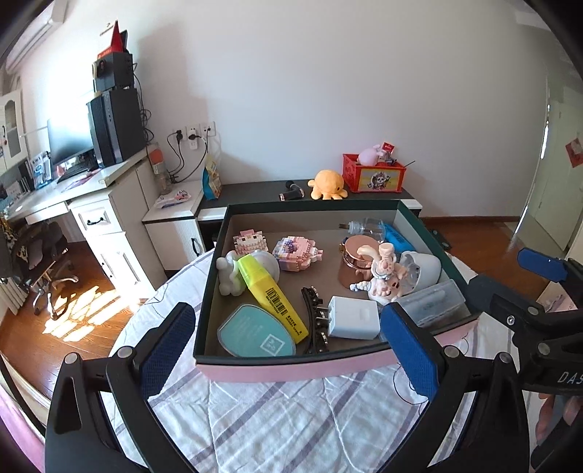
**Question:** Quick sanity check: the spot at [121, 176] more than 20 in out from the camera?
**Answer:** Yes.

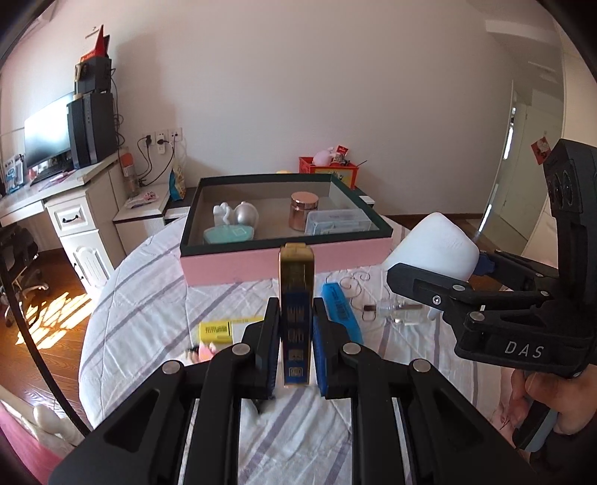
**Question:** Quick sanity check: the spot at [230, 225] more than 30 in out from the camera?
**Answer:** No.

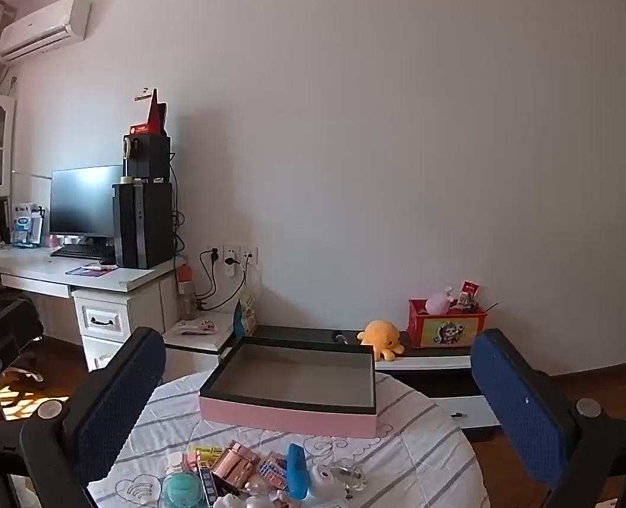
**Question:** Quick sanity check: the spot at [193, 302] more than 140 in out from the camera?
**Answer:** No.

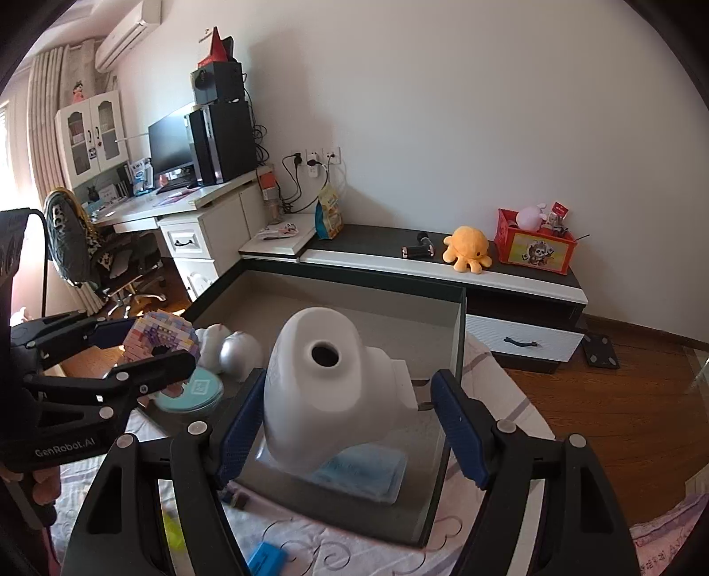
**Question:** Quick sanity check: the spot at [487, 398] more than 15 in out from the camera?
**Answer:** No.

